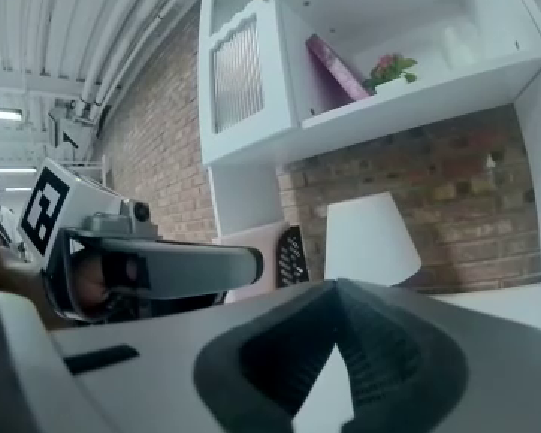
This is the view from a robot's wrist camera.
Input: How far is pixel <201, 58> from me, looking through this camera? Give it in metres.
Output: Roughly 0.540 metres.
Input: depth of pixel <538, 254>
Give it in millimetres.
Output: Roughly 308 millimetres.
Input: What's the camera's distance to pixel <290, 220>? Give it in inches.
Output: Roughly 31.8 inches.
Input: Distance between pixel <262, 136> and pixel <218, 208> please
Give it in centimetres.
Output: Roughly 23.7 centimetres.
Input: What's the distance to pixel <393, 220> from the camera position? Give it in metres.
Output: Roughly 0.400 metres.
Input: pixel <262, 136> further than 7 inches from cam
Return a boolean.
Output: True
